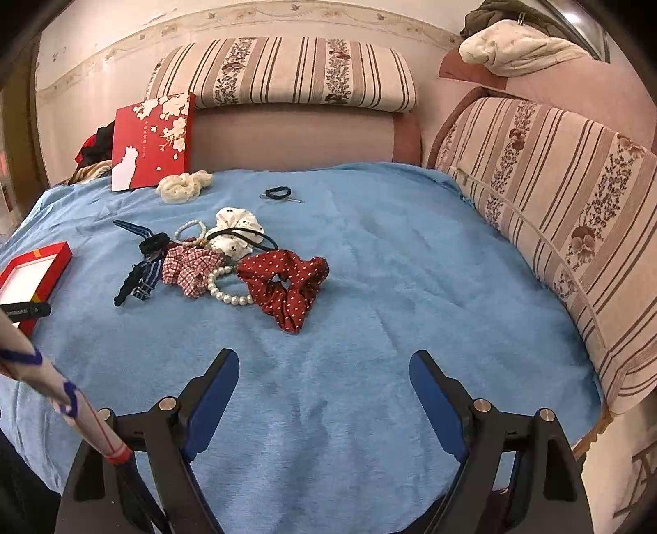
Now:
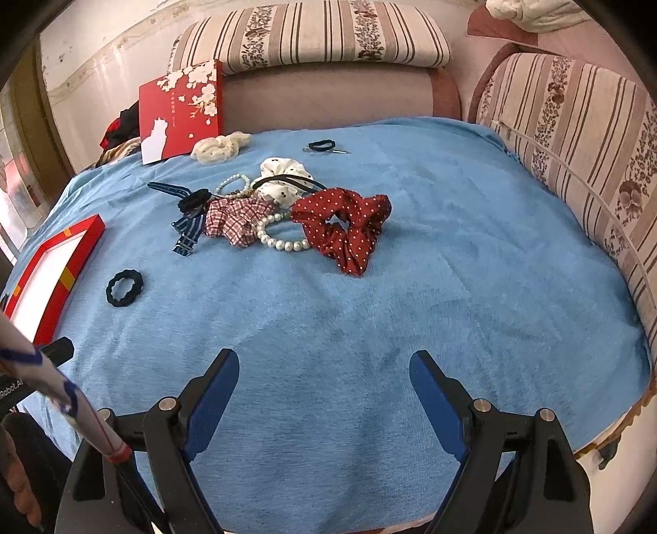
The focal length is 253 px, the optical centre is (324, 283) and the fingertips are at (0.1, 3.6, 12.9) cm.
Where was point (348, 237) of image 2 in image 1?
[287, 298]
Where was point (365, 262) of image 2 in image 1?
[301, 321]
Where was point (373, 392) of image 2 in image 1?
[300, 439]
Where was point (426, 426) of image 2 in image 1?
[350, 469]
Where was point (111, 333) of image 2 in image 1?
[76, 367]
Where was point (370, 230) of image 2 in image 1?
[309, 290]
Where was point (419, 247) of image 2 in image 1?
[355, 304]
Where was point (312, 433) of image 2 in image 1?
[249, 469]
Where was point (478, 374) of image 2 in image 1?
[400, 424]
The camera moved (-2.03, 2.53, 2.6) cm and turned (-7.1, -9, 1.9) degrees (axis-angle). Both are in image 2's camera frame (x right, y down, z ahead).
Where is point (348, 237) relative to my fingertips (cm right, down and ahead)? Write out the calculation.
In image 1: (287, 298)
Lens distortion: small
With the camera's turn undone = (287, 298) rotated by (7.1, 9, -1.9) degrees = (327, 267)
Disparity in y = 267 - 237 = 30 px
Pixels from centre = 267 - 283 = -16 px
Depth = (focal length · move down - pixels from centre · move ahead) / disparity = (253 · 2.53 - (-16) · 2.6) / 30 = (640.09 - (-41.6)) / 30 = 681.69 / 30 = 22.7 cm
Right of the camera = (x - centre x) · depth / focal length = (348 - 324) · 22.7 / 253 = 2.2 cm
Down from the camera = (y - centre y) · depth / focal length = (237 - 283) · 22.7 / 253 = -4.1 cm
Offset = (right, down, depth) - fingertips = (2.2, -4.1, 22.7) - (0.1, 3.6, 12.9) = (2.1, -7.7, 9.8) cm
Between the fingers? no
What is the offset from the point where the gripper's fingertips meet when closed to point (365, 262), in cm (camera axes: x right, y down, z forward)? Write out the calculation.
In image 1: (301, 321)
Lens distortion: small
With the camera's turn undone = (301, 321) rotated by (7.1, 9, -1.9) degrees = (342, 289)
Disparity in y = 289 - 262 = 27 px
Pixels from centre = 289 - 283 = 6 px
Depth = (focal length · move down - pixels from centre · move ahead) / disparity = (253 · 2.53 - 6 · 2.6) / 27 = (640.09 - 15.6) / 27 = 624.49 / 27 = 23.1 cm
Right of the camera = (x - centre x) · depth / focal length = (365 - 324) · 23.1 / 253 = 3.7 cm
Down from the camera = (y - centre y) · depth / focal length = (262 - 283) · 23.1 / 253 = -1.9 cm
Offset = (right, down, depth) - fingertips = (3.7, -1.9, 23.1) - (0.1, 3.6, 12.9) = (3.6, -5.5, 10.2) cm
Between the fingers? no
